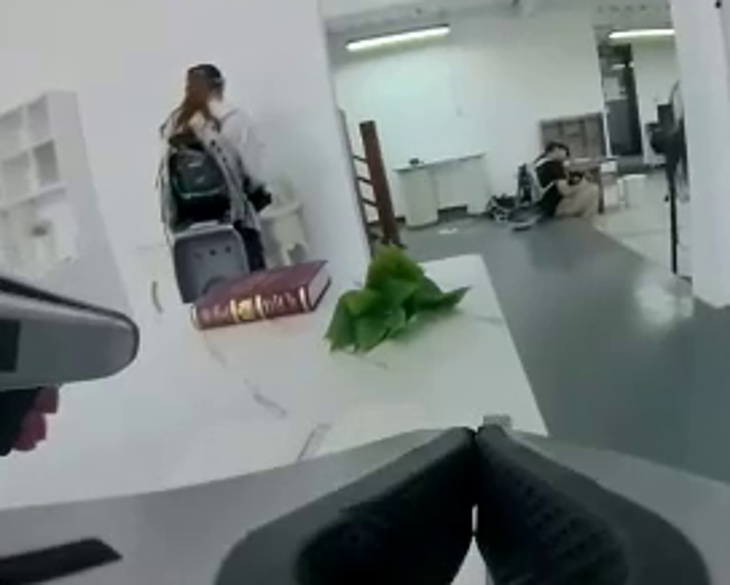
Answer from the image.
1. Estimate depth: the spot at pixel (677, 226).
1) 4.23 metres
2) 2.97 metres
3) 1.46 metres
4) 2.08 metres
4
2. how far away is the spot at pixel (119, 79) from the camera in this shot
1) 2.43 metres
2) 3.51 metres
1
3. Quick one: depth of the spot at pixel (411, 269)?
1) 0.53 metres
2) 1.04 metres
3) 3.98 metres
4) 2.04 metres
1
